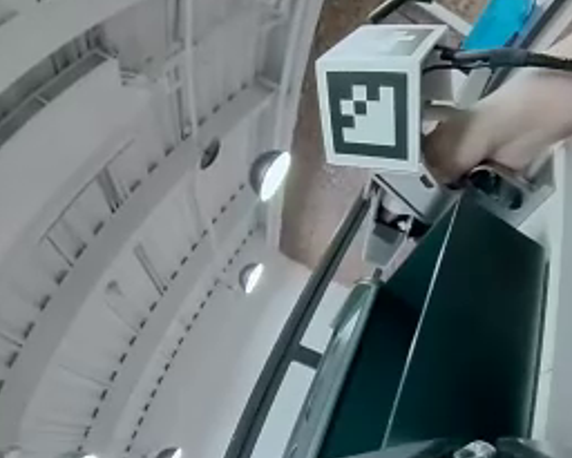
> How far away from the viewer does the box located at 447,325 sit?
141 millimetres
> What distance separates the box located at 447,325 from the spot at 436,396?
35 millimetres
> Which has the lower depth value, the spot at 354,68 or the spot at 535,430?
the spot at 535,430
